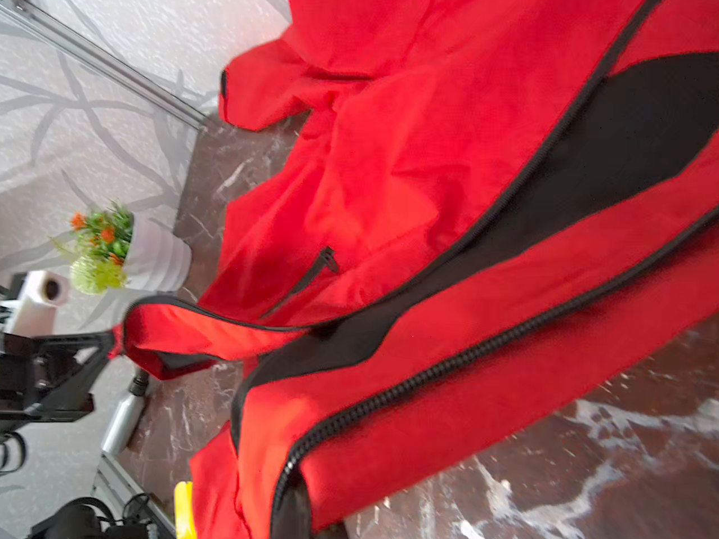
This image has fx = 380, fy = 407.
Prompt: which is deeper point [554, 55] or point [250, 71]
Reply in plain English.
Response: Point [250, 71] sits farther back.

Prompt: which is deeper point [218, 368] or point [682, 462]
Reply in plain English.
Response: Point [218, 368] sits farther back.

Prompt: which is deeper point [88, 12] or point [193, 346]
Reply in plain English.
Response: Point [88, 12] sits farther back.

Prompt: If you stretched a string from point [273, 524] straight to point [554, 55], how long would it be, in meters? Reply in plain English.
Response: I'd say 0.328 m.

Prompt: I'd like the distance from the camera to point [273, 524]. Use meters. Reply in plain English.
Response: Estimated at 0.078 m.

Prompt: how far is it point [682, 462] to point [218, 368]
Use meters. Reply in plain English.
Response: About 0.483 m.

